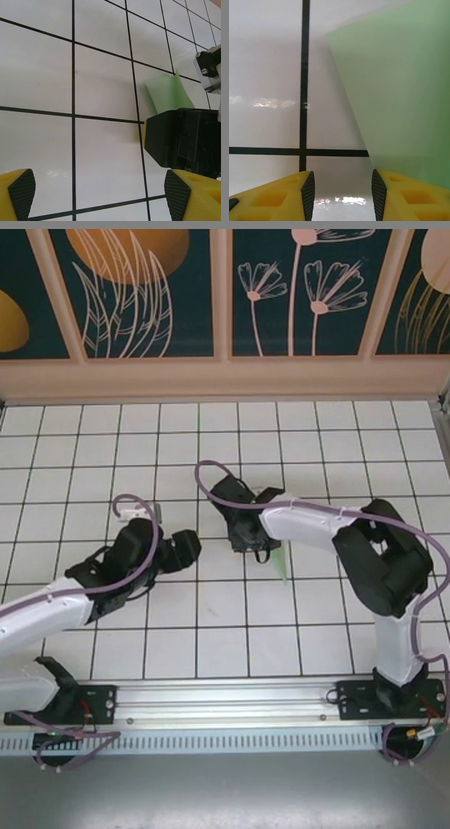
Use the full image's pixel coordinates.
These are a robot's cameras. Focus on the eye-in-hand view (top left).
Where is the paper at (x=166, y=93) left-right relative to the gripper fingers, and how far? [mm] Roughly is fine.
Answer: 114 mm right.
How far ahead of the fingertips, along the gripper's axis, is the paper at (x=166, y=93)? [mm] Roughly is fine.
Answer: ~220 mm.
